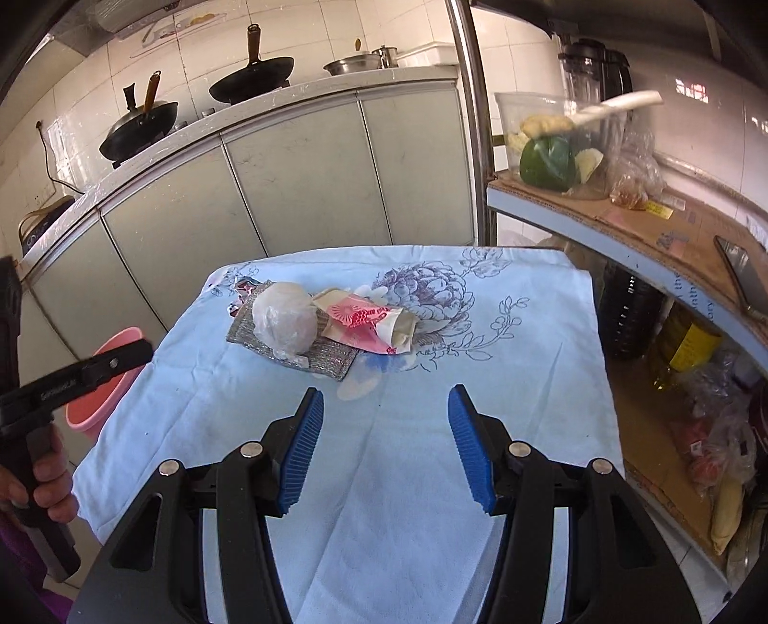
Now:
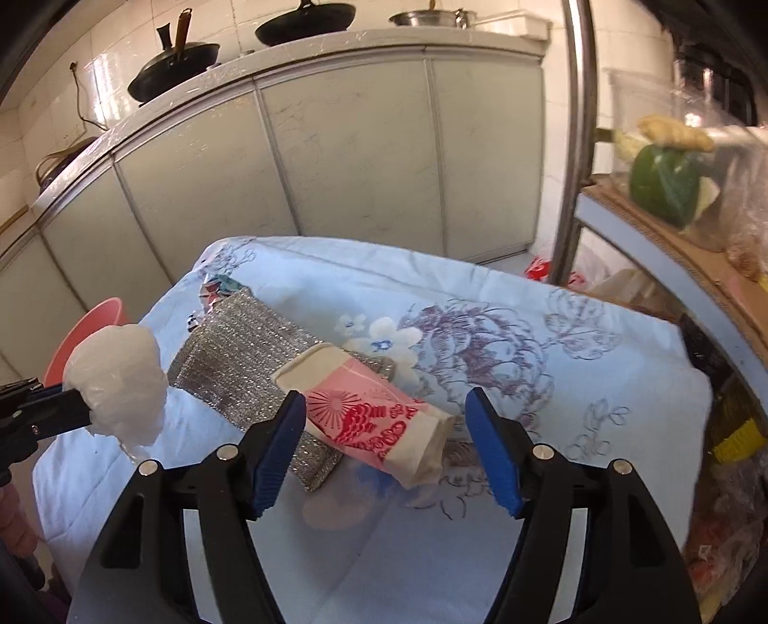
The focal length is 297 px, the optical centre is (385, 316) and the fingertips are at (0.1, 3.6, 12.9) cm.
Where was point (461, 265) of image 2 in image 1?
[404, 247]
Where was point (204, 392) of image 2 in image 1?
[255, 343]
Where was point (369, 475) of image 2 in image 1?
[373, 361]
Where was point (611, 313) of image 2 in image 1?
[507, 252]
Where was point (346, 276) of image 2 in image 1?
[332, 268]
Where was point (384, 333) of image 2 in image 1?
[364, 293]
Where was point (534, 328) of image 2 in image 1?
[453, 267]
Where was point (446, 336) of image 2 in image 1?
[403, 285]
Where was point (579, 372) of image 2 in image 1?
[488, 285]
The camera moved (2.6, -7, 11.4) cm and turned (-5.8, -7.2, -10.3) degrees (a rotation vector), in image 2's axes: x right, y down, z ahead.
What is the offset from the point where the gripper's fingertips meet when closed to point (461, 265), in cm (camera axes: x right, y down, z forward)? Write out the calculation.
Same point in image 1: (404, 247)
Lens distortion: small
Without the rotation = (404, 247) rotated by (5.8, 7.2, 10.3) degrees = (458, 221)
Shift in y = 221 - 265 = -44 px
Pixels from centre = 221 - 316 = -95 px
Depth = (focal length * move down - pixels from centre * move ahead) / shift = (297 * (-7) - (-95) * 11.4) / (-44) = (-2079 - (-1083)) / (-44) = -996 / (-44) = 22.6 cm
Right of the camera ~ 6.0 cm
Down from the camera ~ -4.1 cm
From the fingertips = (right, down, depth) - fingertips = (6.0, -4.1, 22.6) - (0.1, 3.6, 12.9) = (5.9, -7.7, 9.7) cm
Between the fingers? no
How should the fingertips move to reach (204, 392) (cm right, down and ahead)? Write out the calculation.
Same point in image 1: (255, 343)
Lens distortion: too large to triangulate
Depth by eye ~ 15.6 cm
Right of the camera ~ -11.3 cm
Down from the camera ~ 4.8 cm
From the fingertips = (right, down, depth) - fingertips = (-11.3, 4.8, 15.6) - (0.1, 3.6, 12.9) = (-11.4, 1.2, 2.7) cm
Between the fingers? no
